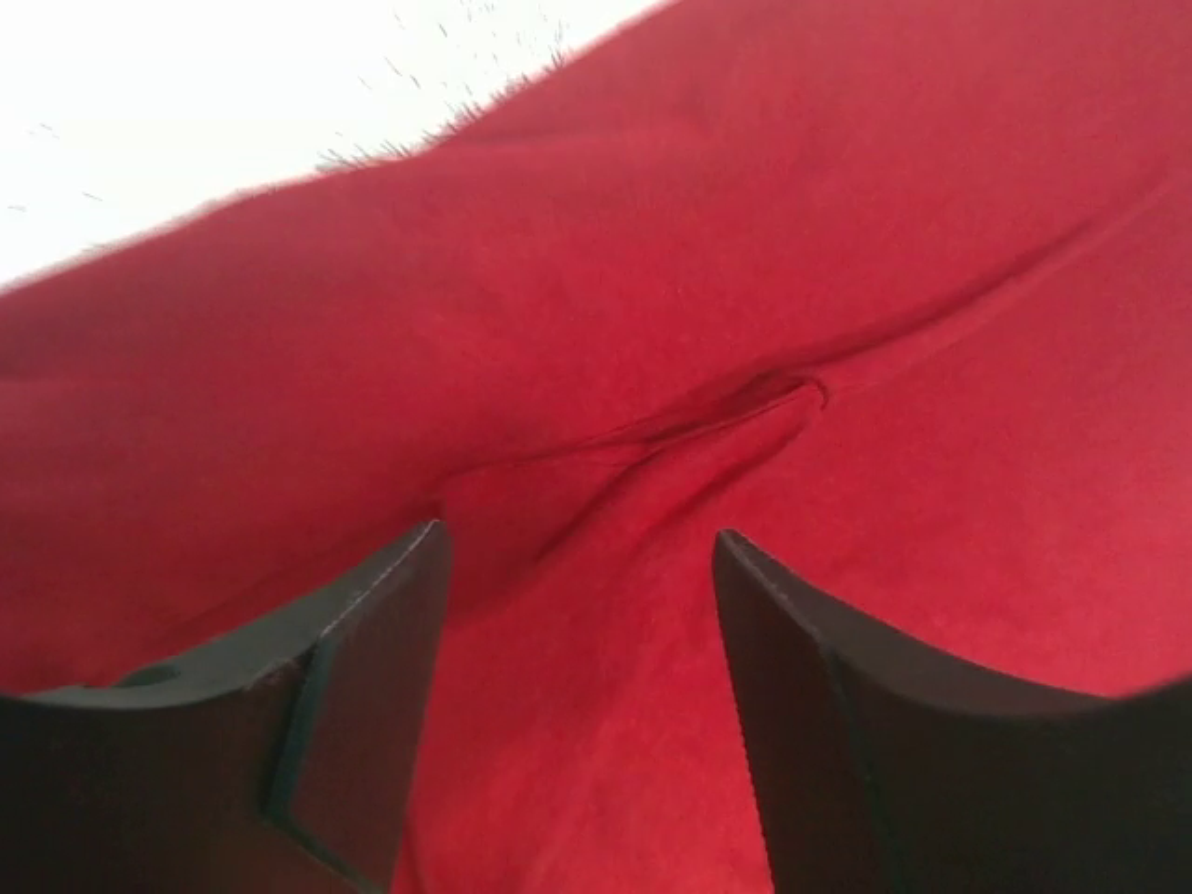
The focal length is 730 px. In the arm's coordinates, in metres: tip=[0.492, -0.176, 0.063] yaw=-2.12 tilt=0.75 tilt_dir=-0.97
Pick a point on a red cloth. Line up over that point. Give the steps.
Red cloth: pixel (745, 224)
Spot straight below the gripper: (521, 496)
Error right in the picture ≈ 0.061 m
Error up in the picture ≈ 0.068 m
Picture right, in the arm's axes = (cos(yaw), sin(yaw)) = (cos(-2.12), sin(-2.12)) = (-0.522, -0.853)
Picture up, in the arm's axes = (-sin(yaw), cos(yaw)) = (0.853, -0.522)
Move = error right × picture right + error up × picture up = 0.061 × (-0.522, -0.853) + 0.068 × (0.853, -0.522) = (0.026, -0.088) m
New position = tip + move = (0.492, -0.176) + (0.026, -0.088) = (0.518, -0.264) m
Length of the move = √(0.026² + (-0.088)²) = 0.092 m
Lined up already (within 0.02 m)? 0.092 ≥ 0.02, so no
